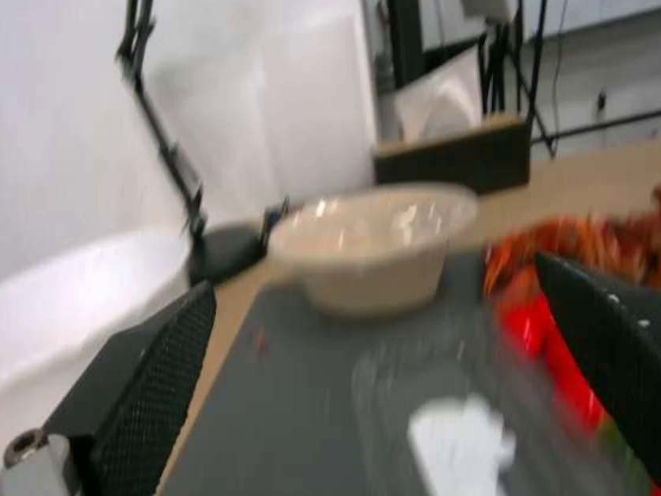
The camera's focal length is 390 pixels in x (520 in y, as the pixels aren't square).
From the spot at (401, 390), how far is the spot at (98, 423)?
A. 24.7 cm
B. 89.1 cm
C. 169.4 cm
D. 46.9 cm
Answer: A
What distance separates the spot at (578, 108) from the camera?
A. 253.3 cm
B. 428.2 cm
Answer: A
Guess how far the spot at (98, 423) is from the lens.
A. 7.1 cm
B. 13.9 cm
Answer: A
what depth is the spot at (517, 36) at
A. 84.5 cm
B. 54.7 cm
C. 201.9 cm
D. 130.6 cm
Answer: C
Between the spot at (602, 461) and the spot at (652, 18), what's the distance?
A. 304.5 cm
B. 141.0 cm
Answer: A
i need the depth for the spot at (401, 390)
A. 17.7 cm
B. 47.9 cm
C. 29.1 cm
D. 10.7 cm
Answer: C
